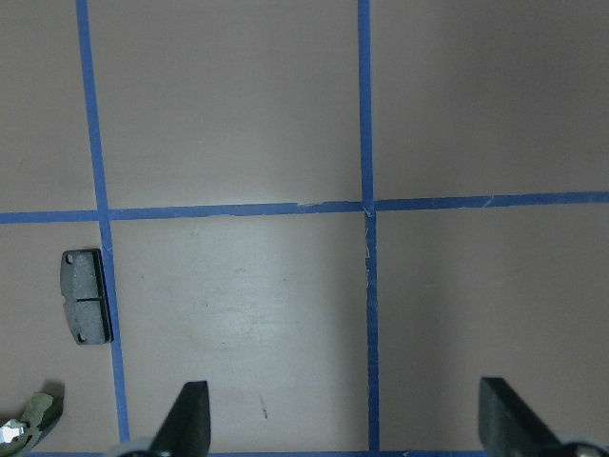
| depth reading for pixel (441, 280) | 39.7 centimetres |
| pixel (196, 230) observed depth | 40.1 centimetres |
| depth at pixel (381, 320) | 40.5 centimetres |
